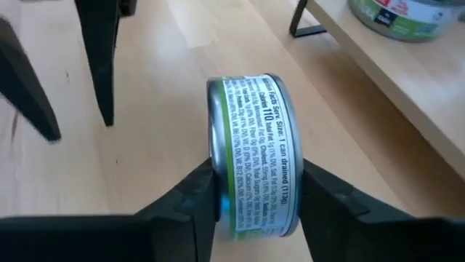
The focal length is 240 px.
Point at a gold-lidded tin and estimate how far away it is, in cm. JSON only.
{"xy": [254, 135], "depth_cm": 9.0}
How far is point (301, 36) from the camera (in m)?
0.26
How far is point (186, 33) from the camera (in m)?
0.24
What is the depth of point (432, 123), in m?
0.15
